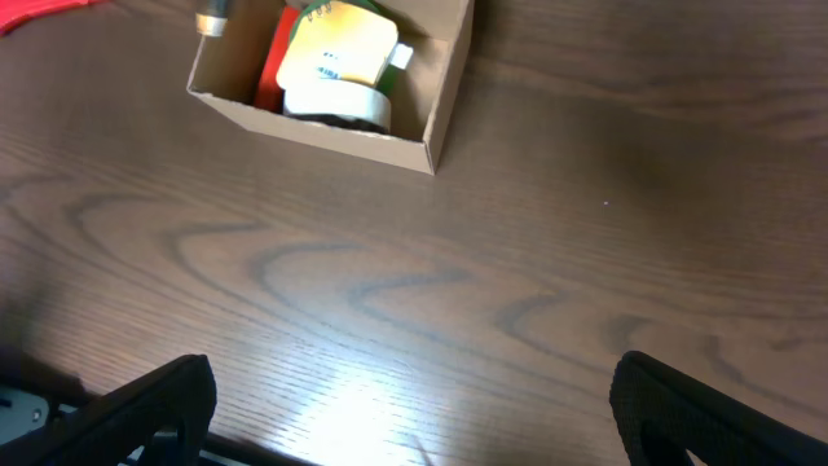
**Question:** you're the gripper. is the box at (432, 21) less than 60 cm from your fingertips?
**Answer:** Yep.

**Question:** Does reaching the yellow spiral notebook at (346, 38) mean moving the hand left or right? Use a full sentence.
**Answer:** With respect to the fingers, the yellow spiral notebook at (346, 38) is located on the left.

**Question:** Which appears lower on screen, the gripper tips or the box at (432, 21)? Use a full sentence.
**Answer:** In the 2D image, the gripper tips appear lower than the box at (432, 21).

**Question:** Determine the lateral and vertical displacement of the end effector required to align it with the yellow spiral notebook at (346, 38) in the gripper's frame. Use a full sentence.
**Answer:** The alignment correction needed for the yellow spiral notebook at (346, 38) in the gripper's own frame is 4.8 cm to the left and 7.3 cm up.

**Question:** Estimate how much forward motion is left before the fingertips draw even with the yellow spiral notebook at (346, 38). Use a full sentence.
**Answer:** Along the tool axis, the yellow spiral notebook at (346, 38) sits beyond the tool tip by 26.1 cm.

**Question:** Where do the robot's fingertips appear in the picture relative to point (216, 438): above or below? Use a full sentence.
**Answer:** In the picture, the robot's fingertips are above point (216, 438).

